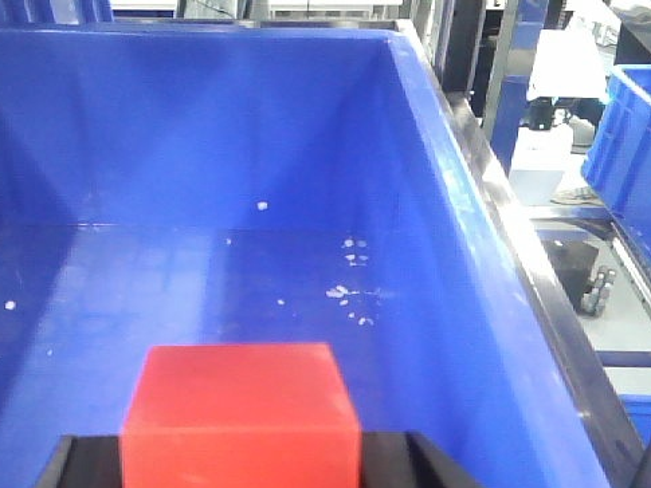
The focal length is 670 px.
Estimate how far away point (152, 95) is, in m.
0.521
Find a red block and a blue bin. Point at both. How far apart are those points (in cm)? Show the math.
Red block: pixel (240, 441), depth: about 9.7 cm
Blue bin: pixel (67, 200), depth: about 58.0 cm
Difference across the image: about 18.4 cm
Depth difference = 58.0 - 9.7 = 48.3 cm
Straight-line distance = sqrt(difference across the image^2 + depth difference^2) = sqrt(18.4^2 + 48.3^2) = 51.7 cm
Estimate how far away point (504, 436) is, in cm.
23.6
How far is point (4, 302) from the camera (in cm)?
51.2
